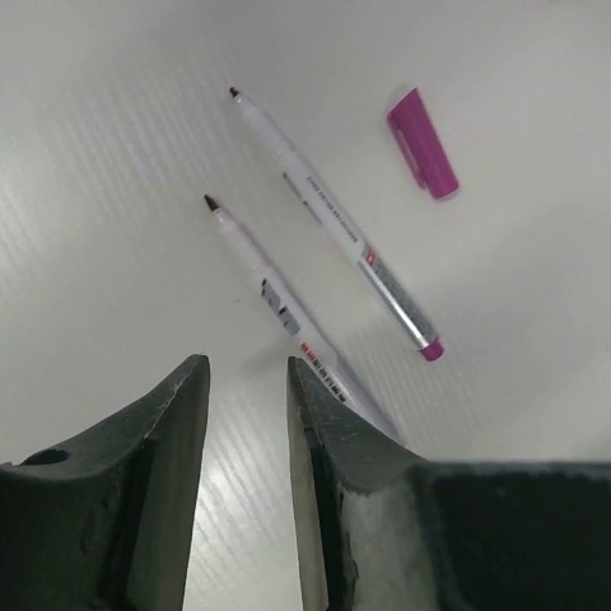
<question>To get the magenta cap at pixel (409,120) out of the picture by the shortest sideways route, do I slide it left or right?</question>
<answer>right</answer>
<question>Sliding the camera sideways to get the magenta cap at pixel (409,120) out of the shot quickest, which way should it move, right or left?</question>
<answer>left</answer>
